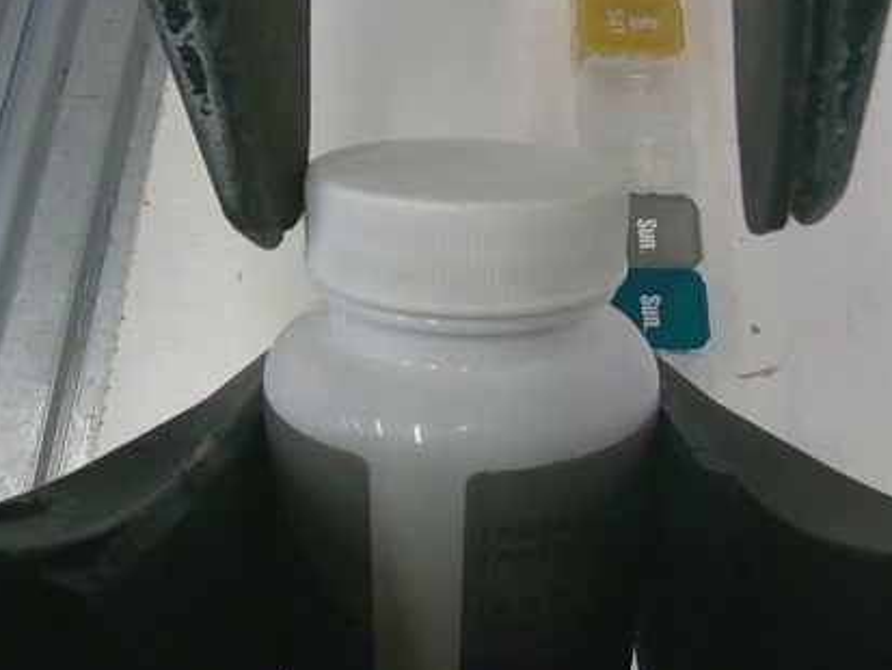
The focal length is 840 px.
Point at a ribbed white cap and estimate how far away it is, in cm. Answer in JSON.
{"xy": [426, 228], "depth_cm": 8.5}
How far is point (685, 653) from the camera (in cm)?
8.9
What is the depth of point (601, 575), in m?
0.099
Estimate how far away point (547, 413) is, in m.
0.090
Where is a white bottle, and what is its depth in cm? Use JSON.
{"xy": [463, 400], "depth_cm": 8.9}
